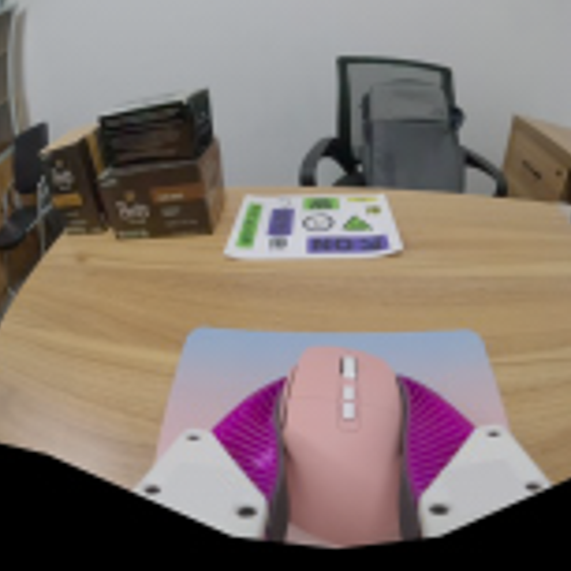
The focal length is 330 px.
<question>Along the viewing direction, how far away is the spot at pixel x=270, y=375? [cm] No need to be exact. Answer in JSON.</question>
<answer>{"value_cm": 25}</answer>
<question>Camera-to-spot at pixel x=457, y=341 range? [cm] No need to be exact. Answer in JSON.</question>
<answer>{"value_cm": 25}</answer>
<question>Need the farther of the spot at pixel x=423, y=468 and the spot at pixel x=378, y=300 from the camera. Answer in JSON.</question>
<answer>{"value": "spot at pixel x=378, y=300"}</answer>
<question>Judging from the image, how far is the spot at pixel x=378, y=300 from the spot at pixel x=524, y=87? [cm] No need to be exact. Answer in JSON.</question>
<answer>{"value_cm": 166}</answer>
<question>Find the depth of the spot at pixel x=524, y=87. [cm] No need to be exact. Answer in JSON.</question>
<answer>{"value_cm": 108}</answer>
